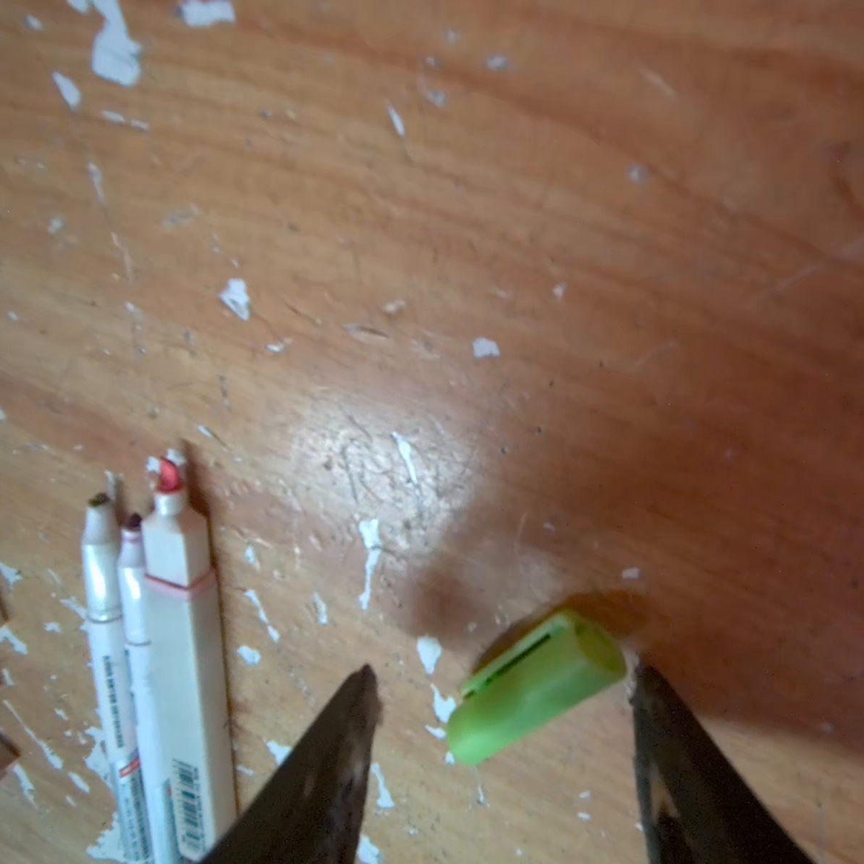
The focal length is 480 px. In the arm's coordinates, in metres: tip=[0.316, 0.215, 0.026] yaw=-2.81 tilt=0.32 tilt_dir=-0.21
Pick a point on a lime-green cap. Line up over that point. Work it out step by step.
Lime-green cap: pixel (535, 688)
Where the gripper would land: (501, 687)
Offset right in the image ≈ 0.007 m
Offset up in the image ≈ 0.003 m
Image right, in the arm's axes = (cos(yaw), sin(yaw)) = (cos(-2.81), sin(-2.81)) = (-0.946, -0.326)
Image up, in the arm's axes = (-sin(yaw), cos(yaw)) = (0.326, -0.946)
Move = offset right * image right + offset up * image up = 0.007 * (-0.946, -0.326) + 0.003 * (0.326, -0.946) = (-0.006, -0.005) m
Goal = tip + move = (0.316, 0.215) + (-0.006, -0.005) = (0.310, 0.210) m
Distance to move = sqrt((-0.006)^2 + (-0.005)^2) = 0.008 m
Lined up to begin with (within 0.02 m)? 0.008 < 0.02, so yes
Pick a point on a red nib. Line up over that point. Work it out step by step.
Red nib: pixel (169, 477)
Where the gripper would land: (501, 687)
Offset right in the image ≈ -0.074 m
Offset up in the image ≈ 0.033 m
Image right, in the arm's axes = (cos(yaw), sin(yaw)) = (cos(-2.81), sin(-2.81)) = (-0.946, -0.326)
Image up, in the arm's axes = (-sin(yaw), cos(yaw)) = (0.326, -0.946)
Move = offset right * image right + offset up * image up = -0.074 * (-0.946, -0.326) + 0.033 * (0.326, -0.946) = (0.081, -0.007) m
Goal = tip + move = (0.316, 0.215) + (0.081, -0.007) = (0.397, 0.208) m
Distance to move = sqrt(0.081^2 + (-0.007)^2) = 0.081 m
Lined up to begin with (within 0.02 m)? 0.081 >= 0.02, so no
